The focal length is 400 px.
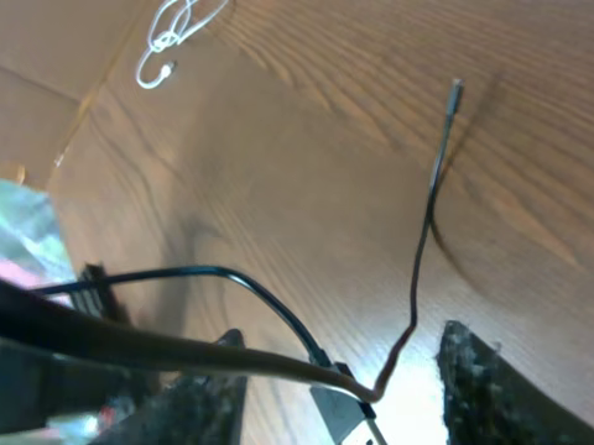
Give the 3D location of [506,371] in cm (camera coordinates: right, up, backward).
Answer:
(3.7, -2.6, -6.7)

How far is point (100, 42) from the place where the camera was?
0.803 m

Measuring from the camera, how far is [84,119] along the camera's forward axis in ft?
2.769

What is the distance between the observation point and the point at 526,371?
0.811 feet

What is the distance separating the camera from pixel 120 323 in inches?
22.49

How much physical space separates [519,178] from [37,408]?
485 millimetres

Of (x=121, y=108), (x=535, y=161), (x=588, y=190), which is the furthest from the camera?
(x=121, y=108)

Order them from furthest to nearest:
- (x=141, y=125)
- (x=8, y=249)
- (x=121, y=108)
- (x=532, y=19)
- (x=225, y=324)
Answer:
(x=8, y=249) → (x=121, y=108) → (x=141, y=125) → (x=225, y=324) → (x=532, y=19)

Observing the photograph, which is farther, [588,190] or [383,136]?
[383,136]

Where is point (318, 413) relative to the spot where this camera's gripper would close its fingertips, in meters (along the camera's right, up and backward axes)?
(0.010, -0.127, -0.243)

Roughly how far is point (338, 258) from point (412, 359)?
0.109m

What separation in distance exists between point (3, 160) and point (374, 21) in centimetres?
78.6

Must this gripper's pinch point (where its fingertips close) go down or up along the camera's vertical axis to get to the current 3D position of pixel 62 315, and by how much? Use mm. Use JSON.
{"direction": "up", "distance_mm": 21}

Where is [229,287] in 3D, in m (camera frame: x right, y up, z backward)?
(-0.072, -0.071, -0.447)

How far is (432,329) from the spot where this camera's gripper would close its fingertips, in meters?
0.224

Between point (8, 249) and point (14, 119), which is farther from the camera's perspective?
point (8, 249)

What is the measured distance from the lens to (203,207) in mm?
514

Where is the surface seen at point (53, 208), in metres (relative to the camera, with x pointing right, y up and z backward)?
(-0.472, 0.028, -0.826)

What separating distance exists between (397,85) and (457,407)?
331 millimetres

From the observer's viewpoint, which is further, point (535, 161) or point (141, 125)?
point (141, 125)

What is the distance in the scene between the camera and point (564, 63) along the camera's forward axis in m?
0.275

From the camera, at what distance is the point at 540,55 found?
288 millimetres

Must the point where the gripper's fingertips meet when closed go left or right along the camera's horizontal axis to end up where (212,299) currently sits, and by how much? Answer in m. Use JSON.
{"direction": "left", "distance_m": 0.102}

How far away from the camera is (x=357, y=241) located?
1.165 feet

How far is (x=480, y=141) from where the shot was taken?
0.302 meters

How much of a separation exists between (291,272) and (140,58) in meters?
0.561

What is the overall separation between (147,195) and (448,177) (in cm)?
44.9
